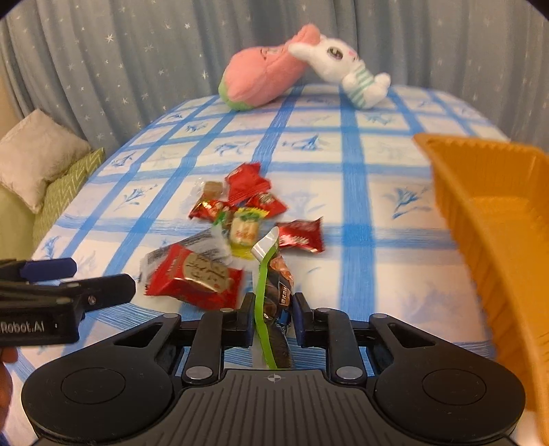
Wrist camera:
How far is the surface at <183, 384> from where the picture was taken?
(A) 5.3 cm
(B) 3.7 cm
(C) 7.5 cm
A
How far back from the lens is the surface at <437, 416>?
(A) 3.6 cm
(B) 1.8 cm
A
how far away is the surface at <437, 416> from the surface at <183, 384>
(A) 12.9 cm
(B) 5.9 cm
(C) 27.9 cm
B
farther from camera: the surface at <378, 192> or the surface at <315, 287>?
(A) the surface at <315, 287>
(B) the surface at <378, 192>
B
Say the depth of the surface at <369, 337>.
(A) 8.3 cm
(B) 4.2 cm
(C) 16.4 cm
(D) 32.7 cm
A
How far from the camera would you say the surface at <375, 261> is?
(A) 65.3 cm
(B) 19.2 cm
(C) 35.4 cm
B
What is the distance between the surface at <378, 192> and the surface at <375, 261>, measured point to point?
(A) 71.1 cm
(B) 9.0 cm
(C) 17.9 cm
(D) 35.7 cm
B
